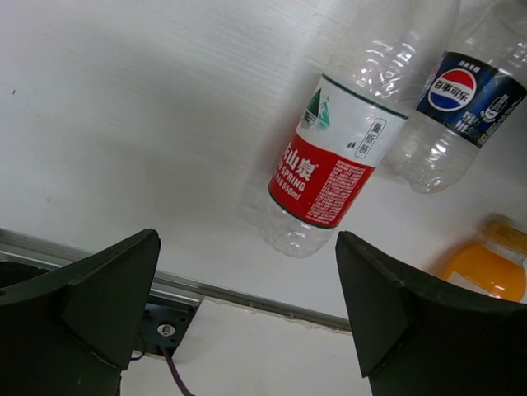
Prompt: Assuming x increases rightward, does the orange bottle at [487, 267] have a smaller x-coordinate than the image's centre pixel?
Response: no

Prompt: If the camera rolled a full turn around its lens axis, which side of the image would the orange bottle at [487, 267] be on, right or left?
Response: right

